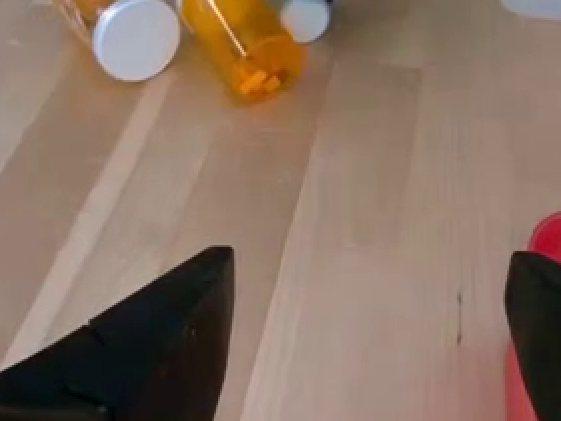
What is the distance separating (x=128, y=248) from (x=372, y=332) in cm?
10.9

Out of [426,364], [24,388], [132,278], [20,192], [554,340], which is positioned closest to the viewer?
[24,388]

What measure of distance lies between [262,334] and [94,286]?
0.239 feet

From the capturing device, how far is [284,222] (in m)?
0.285

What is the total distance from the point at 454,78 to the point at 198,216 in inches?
5.99

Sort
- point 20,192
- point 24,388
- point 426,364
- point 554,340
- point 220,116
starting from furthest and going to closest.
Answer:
point 220,116 > point 20,192 > point 426,364 > point 554,340 > point 24,388

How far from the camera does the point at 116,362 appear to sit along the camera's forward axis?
0.069 metres

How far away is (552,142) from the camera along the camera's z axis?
0.997 feet

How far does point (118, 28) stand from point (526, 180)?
208 mm

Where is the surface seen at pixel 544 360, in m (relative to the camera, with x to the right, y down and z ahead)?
(0.037, 0.021, 0.091)

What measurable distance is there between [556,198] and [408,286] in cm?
8.3

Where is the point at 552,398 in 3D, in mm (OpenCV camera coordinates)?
(38, 26, 89)

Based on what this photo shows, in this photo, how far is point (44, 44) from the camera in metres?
0.363

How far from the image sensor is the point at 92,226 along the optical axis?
289 millimetres

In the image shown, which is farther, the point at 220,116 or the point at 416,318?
the point at 220,116

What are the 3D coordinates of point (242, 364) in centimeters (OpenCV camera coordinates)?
(-1.4, 5.8, 24.9)

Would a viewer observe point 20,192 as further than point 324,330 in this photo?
Yes

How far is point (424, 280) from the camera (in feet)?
0.870

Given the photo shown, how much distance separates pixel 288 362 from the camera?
24.9 centimetres

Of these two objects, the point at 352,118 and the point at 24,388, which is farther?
the point at 352,118

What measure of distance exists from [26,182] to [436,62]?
0.704 ft

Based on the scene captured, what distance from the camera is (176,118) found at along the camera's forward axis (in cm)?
32.5

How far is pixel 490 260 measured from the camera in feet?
0.883
